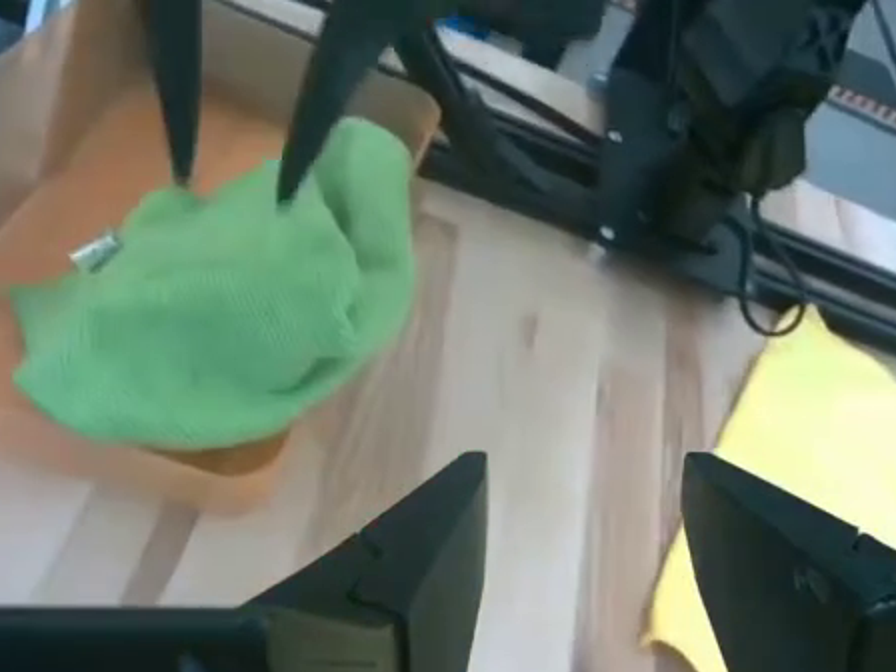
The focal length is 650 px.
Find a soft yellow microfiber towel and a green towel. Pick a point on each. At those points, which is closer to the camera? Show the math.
Soft yellow microfiber towel: at (835, 433), depth ≈ 44.0 cm
Green towel: at (191, 341), depth ≈ 23.6 cm
Compare the depths: 23.6 < 44.0
Closer to the camera: green towel
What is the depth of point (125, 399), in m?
0.23
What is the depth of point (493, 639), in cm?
29.3
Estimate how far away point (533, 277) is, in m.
0.42
